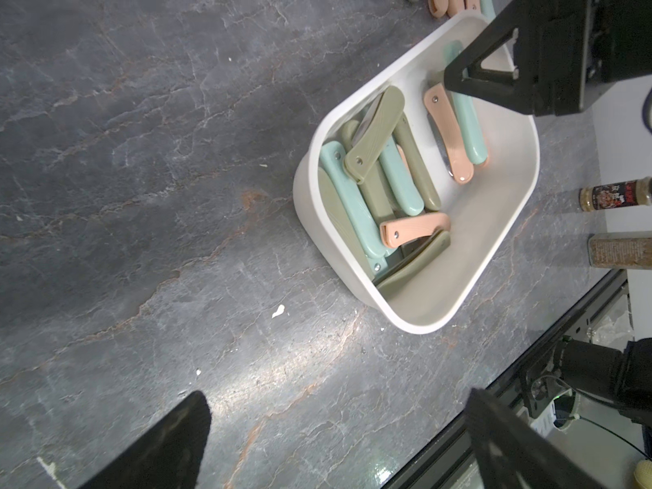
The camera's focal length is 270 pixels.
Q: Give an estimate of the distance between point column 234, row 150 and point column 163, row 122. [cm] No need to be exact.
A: 5 cm
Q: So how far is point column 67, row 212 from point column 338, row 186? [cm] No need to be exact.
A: 17 cm
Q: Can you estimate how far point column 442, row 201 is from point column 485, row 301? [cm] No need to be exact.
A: 14 cm
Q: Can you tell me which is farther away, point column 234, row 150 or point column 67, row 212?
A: point column 234, row 150
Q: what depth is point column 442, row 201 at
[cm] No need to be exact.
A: 29 cm
